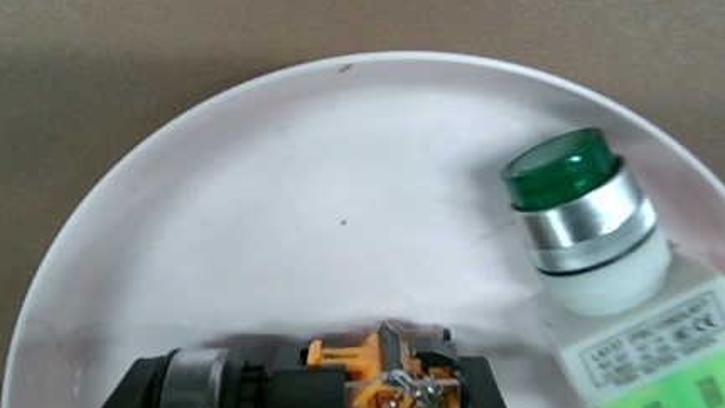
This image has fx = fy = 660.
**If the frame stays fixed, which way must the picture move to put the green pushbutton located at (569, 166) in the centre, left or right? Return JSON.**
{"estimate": "left"}

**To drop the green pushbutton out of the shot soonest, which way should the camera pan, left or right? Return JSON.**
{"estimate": "left"}

